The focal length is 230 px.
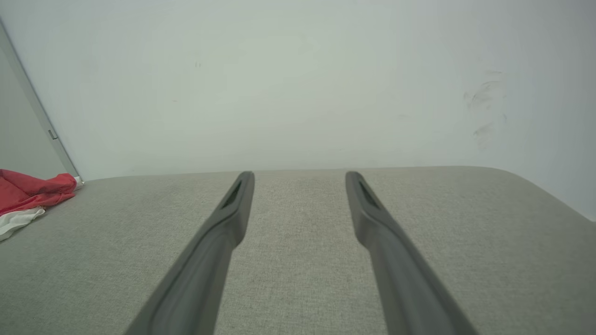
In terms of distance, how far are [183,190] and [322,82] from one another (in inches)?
16.82

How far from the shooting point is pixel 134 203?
16.92 inches

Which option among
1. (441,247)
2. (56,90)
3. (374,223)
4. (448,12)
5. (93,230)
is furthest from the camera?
(56,90)

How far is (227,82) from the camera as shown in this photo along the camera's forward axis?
63.3 cm

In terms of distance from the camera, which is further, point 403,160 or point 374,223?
point 403,160

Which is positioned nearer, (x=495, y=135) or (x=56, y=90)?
(x=495, y=135)

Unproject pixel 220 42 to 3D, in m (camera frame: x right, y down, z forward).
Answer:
(-0.203, -0.327, 0.592)

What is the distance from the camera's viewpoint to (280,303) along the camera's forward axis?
0.225 metres

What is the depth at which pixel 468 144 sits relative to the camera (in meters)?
0.606

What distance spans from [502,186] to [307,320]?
1.320 feet

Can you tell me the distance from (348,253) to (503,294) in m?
0.155

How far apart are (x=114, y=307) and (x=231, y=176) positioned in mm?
319

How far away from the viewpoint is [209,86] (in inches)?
25.40

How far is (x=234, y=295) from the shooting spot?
0.236 metres

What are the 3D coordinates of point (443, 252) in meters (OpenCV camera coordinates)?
(0.172, 0.103, 0.261)

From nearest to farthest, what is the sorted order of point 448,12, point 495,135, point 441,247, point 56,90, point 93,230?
point 441,247
point 93,230
point 448,12
point 495,135
point 56,90

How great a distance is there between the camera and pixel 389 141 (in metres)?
0.634

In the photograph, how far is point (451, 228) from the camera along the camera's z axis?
0.968ft

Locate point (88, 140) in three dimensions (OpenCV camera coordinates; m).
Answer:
(-0.762, -0.090, 0.797)

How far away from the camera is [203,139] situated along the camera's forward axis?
2.359ft

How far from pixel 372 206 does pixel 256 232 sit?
0.258 meters

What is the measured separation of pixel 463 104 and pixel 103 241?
2.631 ft
